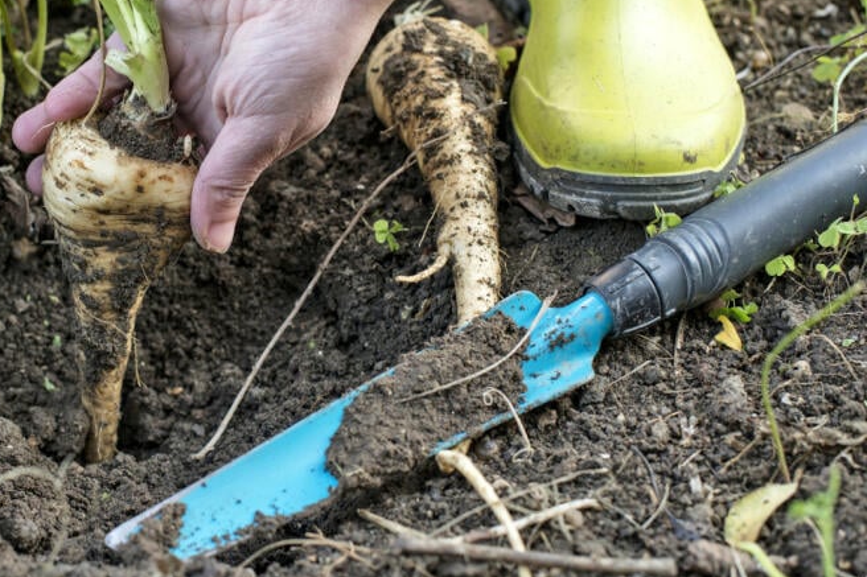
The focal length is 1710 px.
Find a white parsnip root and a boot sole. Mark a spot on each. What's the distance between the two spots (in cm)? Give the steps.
White parsnip root: at (110, 252), depth ≈ 87.1 cm
Boot sole: at (620, 189), depth ≈ 89.9 cm
Gap in the image plane ≈ 26.9 cm
Depth gap = 89.9 − 87.1 = 2.8 cm
Straight-line distance = √(gap in the image plane² + depth gap²) = √(26.9² + 2.8²) = 27.0 cm
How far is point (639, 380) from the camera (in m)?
0.833
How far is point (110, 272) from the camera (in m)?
0.878
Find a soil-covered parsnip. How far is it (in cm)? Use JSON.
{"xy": [447, 141], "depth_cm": 93.5}
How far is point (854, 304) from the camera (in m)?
0.844
